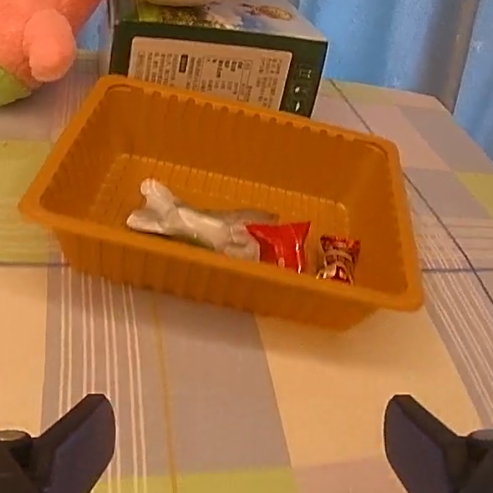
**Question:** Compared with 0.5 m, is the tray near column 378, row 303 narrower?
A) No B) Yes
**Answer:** B

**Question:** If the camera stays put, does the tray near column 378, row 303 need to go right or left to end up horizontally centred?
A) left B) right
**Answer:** A

